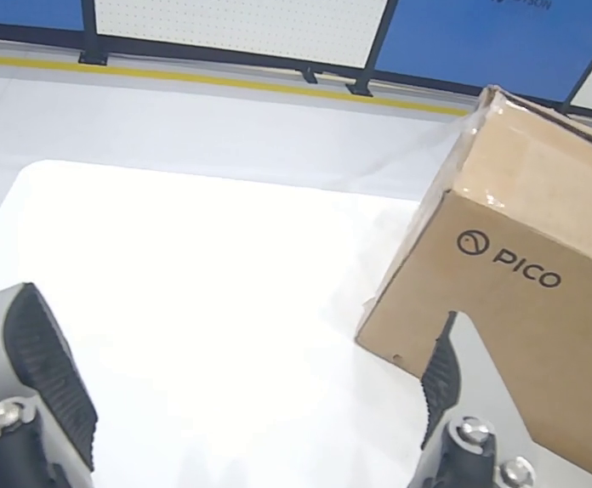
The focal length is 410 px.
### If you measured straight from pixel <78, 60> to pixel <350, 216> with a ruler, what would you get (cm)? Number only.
207.3

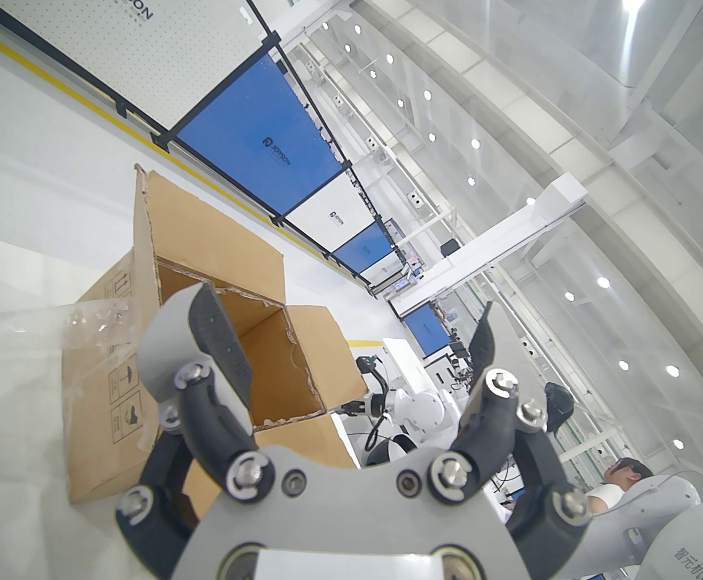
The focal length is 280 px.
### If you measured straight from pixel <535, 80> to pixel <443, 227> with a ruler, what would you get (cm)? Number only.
460.6

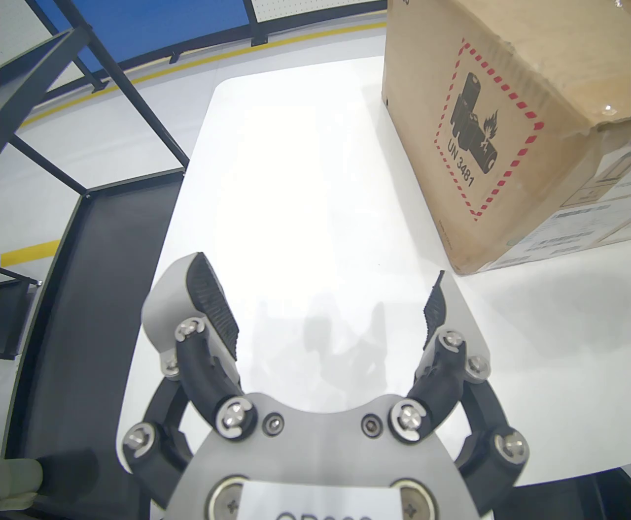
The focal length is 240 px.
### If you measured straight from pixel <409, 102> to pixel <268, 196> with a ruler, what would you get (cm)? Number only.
19.7

